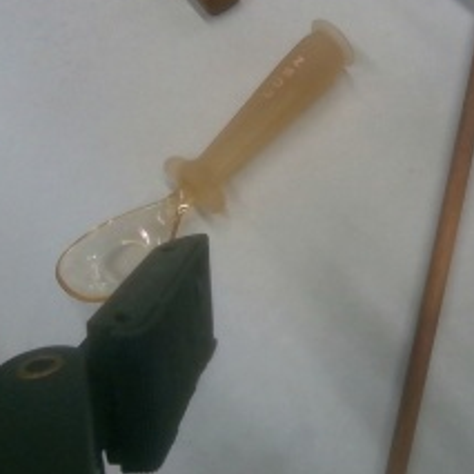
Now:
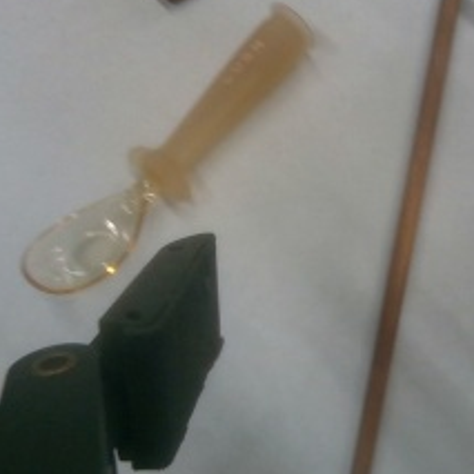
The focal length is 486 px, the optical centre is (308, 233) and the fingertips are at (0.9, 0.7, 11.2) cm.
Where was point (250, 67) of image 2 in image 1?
[289, 82]
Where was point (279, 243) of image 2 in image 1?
[311, 259]
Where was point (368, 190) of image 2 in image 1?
[403, 210]
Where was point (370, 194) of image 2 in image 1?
[405, 214]
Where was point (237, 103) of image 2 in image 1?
[274, 117]
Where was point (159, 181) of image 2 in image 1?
[194, 192]
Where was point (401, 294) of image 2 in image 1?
[436, 316]
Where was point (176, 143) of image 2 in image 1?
[213, 155]
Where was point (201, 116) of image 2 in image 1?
[239, 129]
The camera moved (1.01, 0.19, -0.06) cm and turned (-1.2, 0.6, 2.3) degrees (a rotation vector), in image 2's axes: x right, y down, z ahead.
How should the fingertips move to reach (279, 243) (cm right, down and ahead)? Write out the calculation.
Same point in image 1: (311, 259)
Lens distortion: small
With the camera's turn undone = (311, 259) rotated by (1.2, -0.6, -2.3) degrees = (307, 249)
Disparity in x = 307 - 279 = 28 px
Pixels from centre = 307 - 308 = -1 px
Depth = (focal length * move right - pixels from centre * move ahead) / disparity = (486 * 1.01 - (-1) * (-0.06)) / 28 = (490.86 - 0.06) / 28 = 490.8 / 28 = 17.5 cm
Right of the camera = (x - centre x) * depth / focal length = (279 - 308) * 17.5 / 486 = -1.0 cm
Down from the camera = (y - centre y) * depth / focal length = (243 - 233) * 17.5 / 486 = 0.4 cm
Offset = (right, down, depth) - fingertips = (-1.0, 0.4, 17.5) - (0.9, 0.7, 11.2) = (-1.9, -0.3, 6.3) cm
Would the fingertips close on that exact spot? no
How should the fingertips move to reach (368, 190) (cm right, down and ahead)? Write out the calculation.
Same point in image 1: (403, 210)
Lens distortion: small
With the camera's turn undone = (403, 210) rotated by (1.2, -0.6, -2.3) degrees = (397, 196)
Disparity in x = 397 - 368 = 29 px
Pixels from centre = 397 - 308 = 89 px
Depth = (focal length * move right - pixels from centre * move ahead) / disparity = (486 * 1.01 - 89 * (-0.06)) / 29 = (490.86 - (-5.34)) / 29 = 496.2 / 29 = 17.1 cm
Right of the camera = (x - centre x) * depth / focal length = (368 - 308) * 17.1 / 486 = 2.1 cm
Down from the camera = (y - centre y) * depth / focal length = (190 - 233) * 17.1 / 486 = -1.5 cm
Offset = (right, down, depth) - fingertips = (2.1, -1.5, 17.1) - (0.9, 0.7, 11.2) = (1.2, -2.2, 5.9) cm
Would the fingertips close on that exact spot? no
